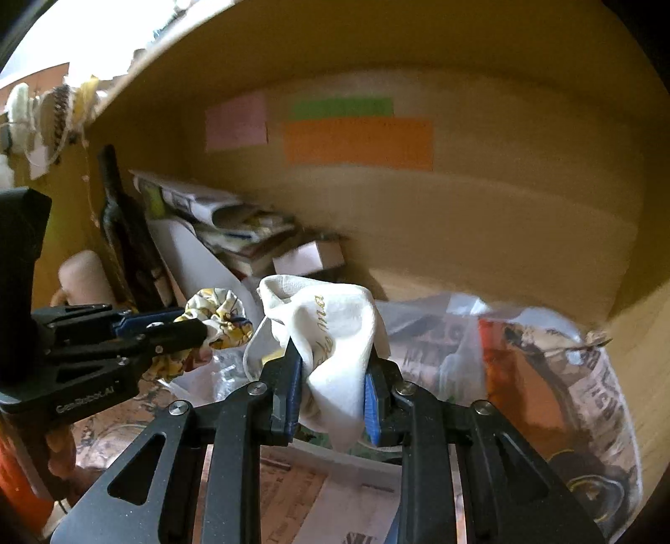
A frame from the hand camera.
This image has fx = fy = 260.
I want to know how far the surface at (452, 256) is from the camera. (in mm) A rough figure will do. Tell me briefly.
301 mm from the camera.

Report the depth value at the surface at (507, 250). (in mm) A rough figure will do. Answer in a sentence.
It's 261 mm away.

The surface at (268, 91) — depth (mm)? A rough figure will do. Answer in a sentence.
The depth is 298 mm.

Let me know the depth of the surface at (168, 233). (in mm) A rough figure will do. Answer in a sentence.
Its depth is about 297 mm.

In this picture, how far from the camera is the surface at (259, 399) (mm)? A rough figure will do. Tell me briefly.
72 mm, roughly.

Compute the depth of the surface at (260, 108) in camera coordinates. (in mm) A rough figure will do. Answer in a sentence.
The camera is 317 mm from the surface at (260, 108).

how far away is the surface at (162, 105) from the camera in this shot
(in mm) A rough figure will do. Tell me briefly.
296 mm, roughly.

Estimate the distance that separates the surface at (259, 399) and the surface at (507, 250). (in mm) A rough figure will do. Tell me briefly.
~313 mm

